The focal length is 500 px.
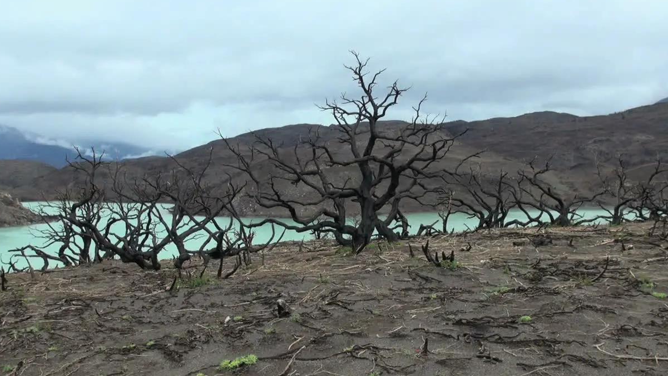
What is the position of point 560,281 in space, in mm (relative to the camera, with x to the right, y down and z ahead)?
(3129, 1288, 6854)

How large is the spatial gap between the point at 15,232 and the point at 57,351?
51410 mm

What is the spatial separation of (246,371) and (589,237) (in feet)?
29.8

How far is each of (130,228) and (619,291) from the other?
13.1m

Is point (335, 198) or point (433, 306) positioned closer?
point (433, 306)

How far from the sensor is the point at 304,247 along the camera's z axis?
14.6m

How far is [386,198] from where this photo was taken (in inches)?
438

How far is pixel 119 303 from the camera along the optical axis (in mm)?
7201

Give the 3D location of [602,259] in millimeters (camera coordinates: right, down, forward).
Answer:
(4423, 1177, 8154)

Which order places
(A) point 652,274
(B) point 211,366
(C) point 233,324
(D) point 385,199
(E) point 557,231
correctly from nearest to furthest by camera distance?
(B) point 211,366 < (C) point 233,324 < (A) point 652,274 < (D) point 385,199 < (E) point 557,231

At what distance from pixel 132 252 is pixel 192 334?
274 inches

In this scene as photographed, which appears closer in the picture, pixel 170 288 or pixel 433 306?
pixel 433 306

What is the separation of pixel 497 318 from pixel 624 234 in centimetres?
723

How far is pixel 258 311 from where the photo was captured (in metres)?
6.31

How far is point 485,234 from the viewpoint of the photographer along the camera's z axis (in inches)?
523

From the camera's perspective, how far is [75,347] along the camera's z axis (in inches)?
214

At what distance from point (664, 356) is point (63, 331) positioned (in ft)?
20.6

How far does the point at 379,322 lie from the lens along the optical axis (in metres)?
5.58

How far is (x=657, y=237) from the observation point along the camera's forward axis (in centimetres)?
1007

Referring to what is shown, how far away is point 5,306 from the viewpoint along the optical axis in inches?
283

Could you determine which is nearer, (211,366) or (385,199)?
(211,366)

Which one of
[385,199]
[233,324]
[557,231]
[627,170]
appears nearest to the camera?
[233,324]

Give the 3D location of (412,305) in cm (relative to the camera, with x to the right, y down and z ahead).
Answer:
(97, 146, 616)
